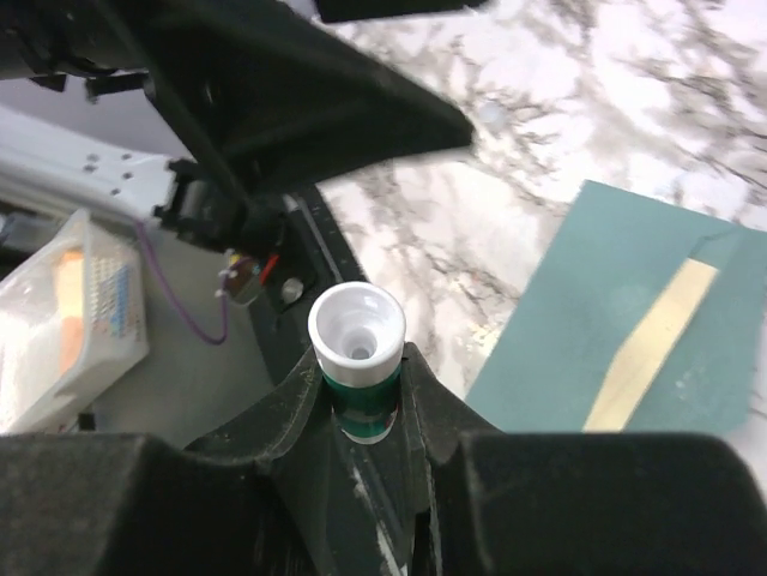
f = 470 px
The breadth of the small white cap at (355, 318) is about 19 millimetres.
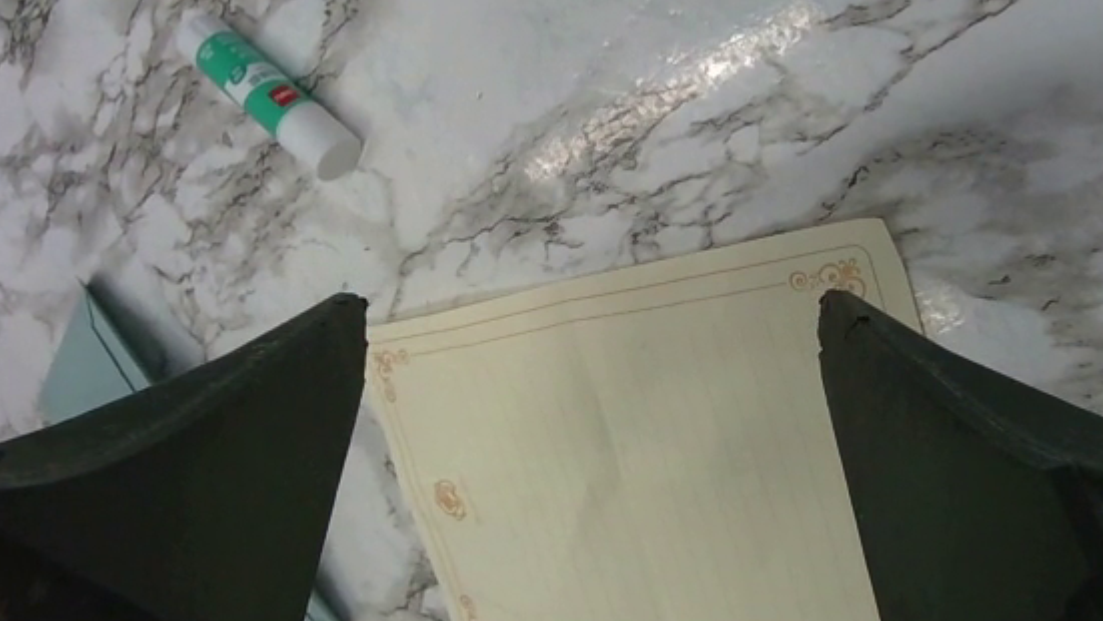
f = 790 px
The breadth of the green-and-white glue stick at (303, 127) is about 19 millimetres.
